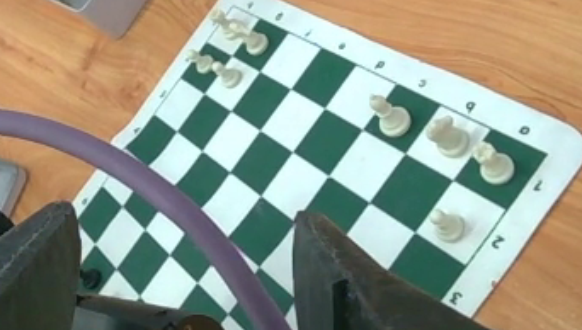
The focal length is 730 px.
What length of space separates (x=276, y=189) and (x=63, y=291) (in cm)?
37.0

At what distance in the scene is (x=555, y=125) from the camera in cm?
41.4

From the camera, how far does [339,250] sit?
11.7 cm

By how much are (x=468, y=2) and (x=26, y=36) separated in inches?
19.68

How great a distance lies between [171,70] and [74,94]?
0.407ft

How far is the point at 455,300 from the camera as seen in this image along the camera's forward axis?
0.40 meters

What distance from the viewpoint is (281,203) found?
49.1 centimetres

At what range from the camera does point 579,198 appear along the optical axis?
392mm

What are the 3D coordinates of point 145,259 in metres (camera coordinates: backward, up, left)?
(-0.536, -0.070, 0.108)

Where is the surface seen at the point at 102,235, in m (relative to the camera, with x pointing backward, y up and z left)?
(-0.572, -0.056, 0.150)

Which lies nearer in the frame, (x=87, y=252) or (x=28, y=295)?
(x=28, y=295)

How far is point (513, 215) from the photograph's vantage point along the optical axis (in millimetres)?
406

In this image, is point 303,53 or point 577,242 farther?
point 303,53

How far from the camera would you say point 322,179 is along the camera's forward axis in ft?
1.58

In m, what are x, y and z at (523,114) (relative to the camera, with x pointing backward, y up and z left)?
(-0.427, 0.029, -0.129)

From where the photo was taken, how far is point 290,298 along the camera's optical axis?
0.46 metres

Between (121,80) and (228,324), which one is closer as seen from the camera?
(228,324)

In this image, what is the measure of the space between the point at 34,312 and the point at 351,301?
49 millimetres

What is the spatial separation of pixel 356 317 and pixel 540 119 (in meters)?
0.36

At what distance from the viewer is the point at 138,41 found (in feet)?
2.14

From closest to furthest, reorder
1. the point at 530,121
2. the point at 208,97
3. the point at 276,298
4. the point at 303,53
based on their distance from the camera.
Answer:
the point at 530,121 < the point at 276,298 < the point at 303,53 < the point at 208,97

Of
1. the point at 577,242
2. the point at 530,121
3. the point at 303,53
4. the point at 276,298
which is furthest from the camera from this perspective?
the point at 303,53

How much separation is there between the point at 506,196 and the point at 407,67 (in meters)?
0.12
